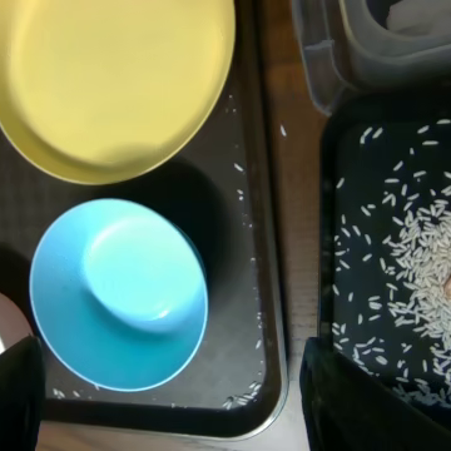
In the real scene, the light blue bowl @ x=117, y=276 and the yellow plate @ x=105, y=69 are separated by 14.5 cm, point to point.
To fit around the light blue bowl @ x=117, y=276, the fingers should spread 11.8 cm.
